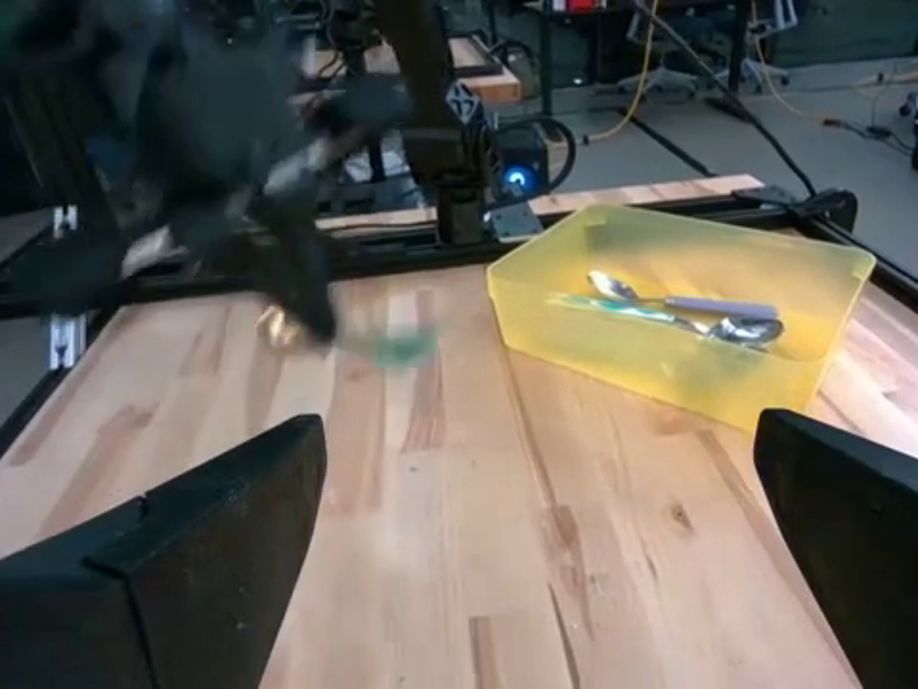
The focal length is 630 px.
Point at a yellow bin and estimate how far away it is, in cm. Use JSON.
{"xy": [679, 257], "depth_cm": 58.3}
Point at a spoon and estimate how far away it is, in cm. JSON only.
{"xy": [616, 289], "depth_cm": 56.5}
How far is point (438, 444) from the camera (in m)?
0.426
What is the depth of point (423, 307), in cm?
59.3
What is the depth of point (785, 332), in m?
0.513
